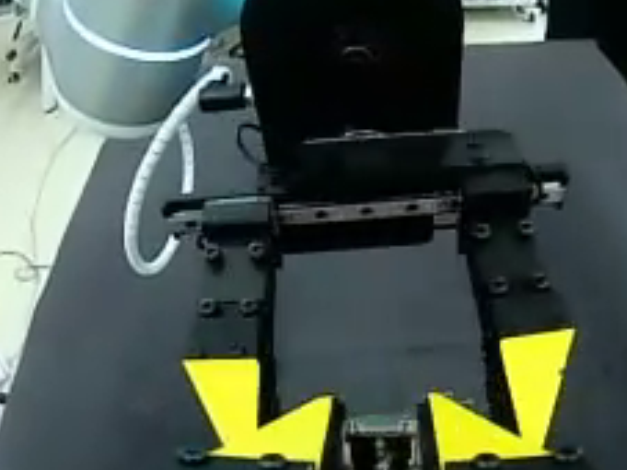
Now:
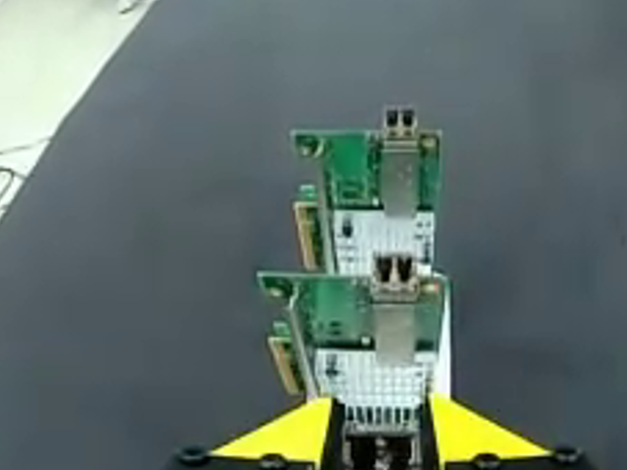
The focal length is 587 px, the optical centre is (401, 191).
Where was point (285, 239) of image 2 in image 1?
hidden
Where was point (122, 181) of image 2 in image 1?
[115, 383]
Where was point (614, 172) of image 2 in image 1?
[592, 313]
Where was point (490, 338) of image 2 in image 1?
out of view
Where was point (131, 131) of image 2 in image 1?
[108, 322]
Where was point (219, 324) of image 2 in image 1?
out of view
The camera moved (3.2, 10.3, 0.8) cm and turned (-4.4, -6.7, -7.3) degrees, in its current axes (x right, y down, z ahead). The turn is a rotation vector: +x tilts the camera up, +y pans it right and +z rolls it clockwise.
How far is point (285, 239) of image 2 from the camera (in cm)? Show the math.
Match in image 1: hidden, so can't triangulate
Depth by eye ≈ 39.8 cm
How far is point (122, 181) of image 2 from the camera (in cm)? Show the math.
Match in image 1: (115, 383)
Lens distortion: too large to triangulate
Depth by eye ≈ 44.4 cm
